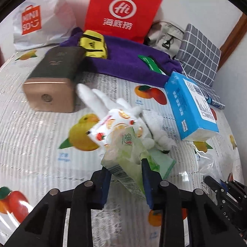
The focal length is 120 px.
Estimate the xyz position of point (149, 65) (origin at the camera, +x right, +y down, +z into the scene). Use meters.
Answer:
(0.080, -0.180, 0.325)

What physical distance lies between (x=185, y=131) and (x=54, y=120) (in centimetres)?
23.2

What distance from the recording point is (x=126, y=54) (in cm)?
33.2

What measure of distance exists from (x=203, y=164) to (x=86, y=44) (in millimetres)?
392

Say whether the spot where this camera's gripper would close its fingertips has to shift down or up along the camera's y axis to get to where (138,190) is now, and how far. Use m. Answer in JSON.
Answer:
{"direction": "down", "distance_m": 0.027}

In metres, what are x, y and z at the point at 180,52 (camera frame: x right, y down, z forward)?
(0.200, -0.261, 0.326)

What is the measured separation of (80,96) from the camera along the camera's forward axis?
0.154 metres

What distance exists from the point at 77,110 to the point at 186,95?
0.676 feet

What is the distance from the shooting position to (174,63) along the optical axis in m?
0.330

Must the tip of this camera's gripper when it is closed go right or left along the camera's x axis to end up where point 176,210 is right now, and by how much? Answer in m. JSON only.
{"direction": "right", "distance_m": 0.027}

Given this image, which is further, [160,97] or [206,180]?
[160,97]

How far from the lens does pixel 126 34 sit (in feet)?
1.078

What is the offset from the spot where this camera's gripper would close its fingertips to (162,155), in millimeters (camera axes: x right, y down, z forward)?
(58, 5, 43)

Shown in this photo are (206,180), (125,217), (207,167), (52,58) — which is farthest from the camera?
(207,167)

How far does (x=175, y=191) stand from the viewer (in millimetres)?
62

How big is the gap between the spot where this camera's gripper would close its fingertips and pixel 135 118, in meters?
0.067

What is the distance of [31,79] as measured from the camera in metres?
0.115

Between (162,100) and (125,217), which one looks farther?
(162,100)

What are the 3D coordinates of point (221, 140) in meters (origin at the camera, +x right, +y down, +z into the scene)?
(0.309, 0.047, 0.271)

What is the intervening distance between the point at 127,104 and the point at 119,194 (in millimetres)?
141

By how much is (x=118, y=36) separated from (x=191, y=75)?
323mm

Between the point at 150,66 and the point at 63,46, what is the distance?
252 millimetres

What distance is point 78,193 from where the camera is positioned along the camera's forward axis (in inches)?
2.45

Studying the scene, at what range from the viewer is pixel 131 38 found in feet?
1.138

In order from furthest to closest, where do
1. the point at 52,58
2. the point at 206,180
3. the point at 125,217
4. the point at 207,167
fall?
the point at 207,167 > the point at 206,180 > the point at 52,58 > the point at 125,217

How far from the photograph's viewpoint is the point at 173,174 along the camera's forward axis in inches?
6.67

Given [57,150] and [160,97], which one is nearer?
[57,150]
